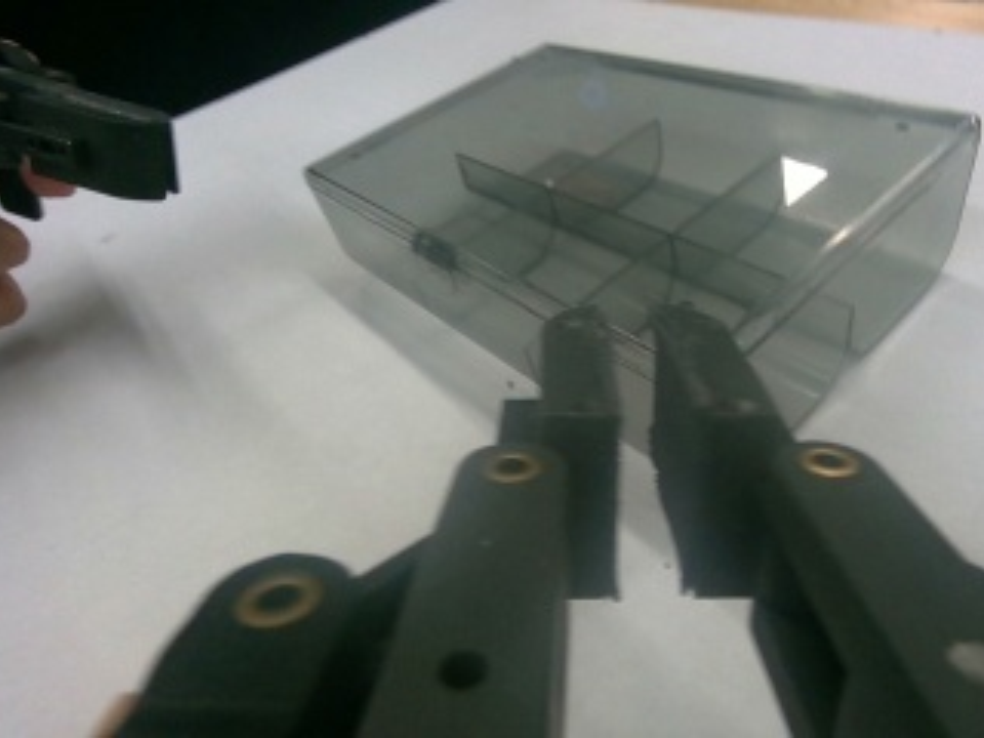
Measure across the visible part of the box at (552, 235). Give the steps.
Actual size: about 20.0 cm
Opposite edges: (317, 196), (917, 296)
Size in pixels = sqrt((917 - 317)^2 + (296 - 196)^2) = 608 px
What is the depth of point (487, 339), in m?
0.208
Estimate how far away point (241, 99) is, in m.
0.478
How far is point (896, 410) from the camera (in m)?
0.175
